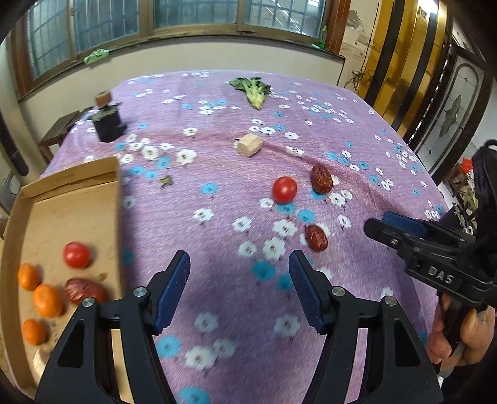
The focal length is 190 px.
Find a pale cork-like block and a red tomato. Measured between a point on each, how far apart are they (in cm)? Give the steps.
Pale cork-like block: pixel (248, 144), depth ≈ 25.4 cm
Red tomato: pixel (284, 190), depth ≈ 21.2 cm
Gap in the image plane ≈ 7.6 cm
Depth gap = 25.4 - 21.2 = 4.2 cm
Straight-line distance = sqrt(gap in the image plane^2 + depth gap^2) = sqrt(7.6^2 + 4.2^2) = 8.7 cm
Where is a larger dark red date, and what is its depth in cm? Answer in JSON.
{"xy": [321, 179], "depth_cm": 23.0}
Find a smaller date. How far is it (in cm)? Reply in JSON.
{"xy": [316, 238], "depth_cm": 18.7}
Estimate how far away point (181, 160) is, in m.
0.251
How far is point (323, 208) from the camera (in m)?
0.228
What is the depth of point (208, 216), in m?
0.210
